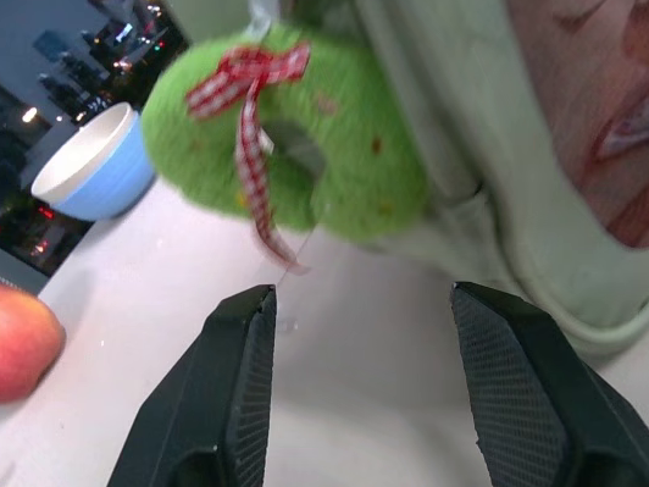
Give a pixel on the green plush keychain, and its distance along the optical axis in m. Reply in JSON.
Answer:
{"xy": [295, 147], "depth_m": 0.111}

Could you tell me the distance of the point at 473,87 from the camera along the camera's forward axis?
0.084 m

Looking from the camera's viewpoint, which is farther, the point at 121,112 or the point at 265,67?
the point at 121,112

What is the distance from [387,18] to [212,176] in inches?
2.12

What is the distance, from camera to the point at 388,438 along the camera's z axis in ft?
0.517

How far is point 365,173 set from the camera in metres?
0.098

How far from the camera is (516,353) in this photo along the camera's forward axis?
0.073 m

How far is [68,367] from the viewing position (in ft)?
1.184

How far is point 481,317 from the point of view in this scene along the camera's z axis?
3.76 inches

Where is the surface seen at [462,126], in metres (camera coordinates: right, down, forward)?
(0.025, -0.021, 0.088)

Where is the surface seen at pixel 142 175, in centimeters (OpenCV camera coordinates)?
(-18.6, -7.0, 49.3)

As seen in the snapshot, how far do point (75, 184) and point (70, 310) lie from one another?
0.395 feet

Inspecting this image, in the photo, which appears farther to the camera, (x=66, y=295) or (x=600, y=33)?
(x=66, y=295)

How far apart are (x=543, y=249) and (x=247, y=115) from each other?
69 mm

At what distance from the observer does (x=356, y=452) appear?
162mm

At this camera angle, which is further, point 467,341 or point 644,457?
point 467,341

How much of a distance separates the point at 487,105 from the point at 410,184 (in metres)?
0.021

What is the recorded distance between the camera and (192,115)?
4.05 inches
